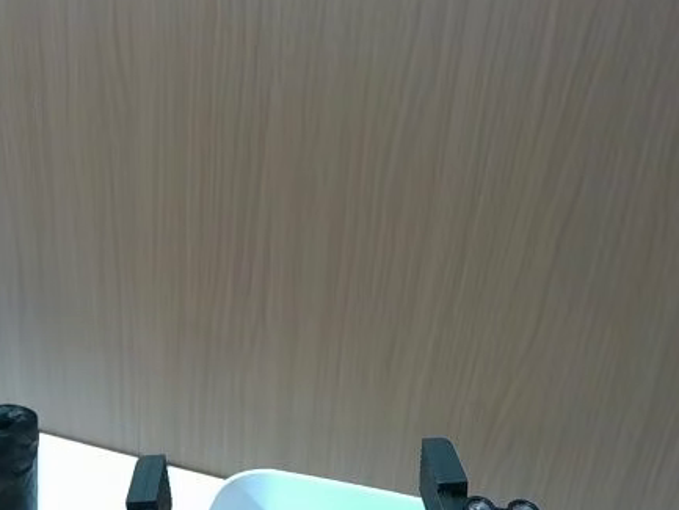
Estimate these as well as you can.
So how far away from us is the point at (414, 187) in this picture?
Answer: 398 millimetres
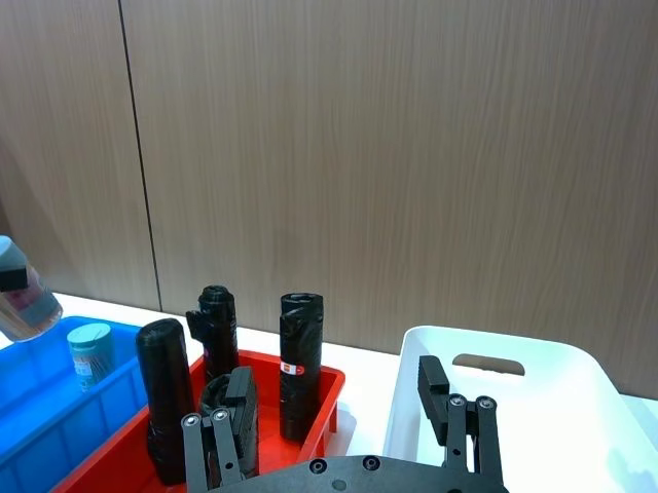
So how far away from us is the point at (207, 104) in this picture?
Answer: 595 millimetres
